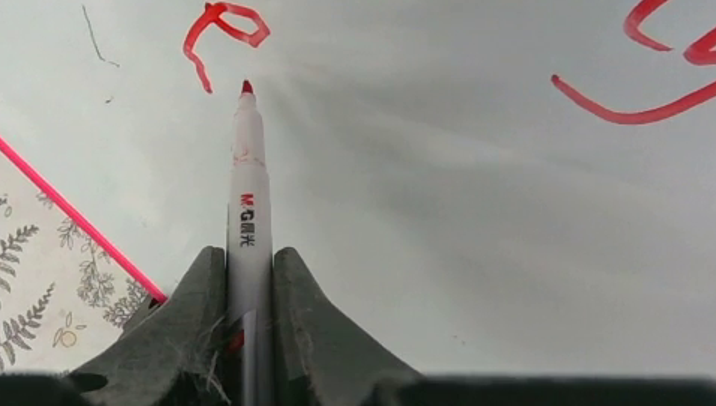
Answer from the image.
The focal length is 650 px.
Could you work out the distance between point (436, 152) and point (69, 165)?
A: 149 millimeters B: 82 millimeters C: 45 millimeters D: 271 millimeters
A

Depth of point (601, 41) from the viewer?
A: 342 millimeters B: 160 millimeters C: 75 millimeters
B

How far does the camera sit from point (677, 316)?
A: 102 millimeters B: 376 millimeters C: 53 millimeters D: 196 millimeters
D

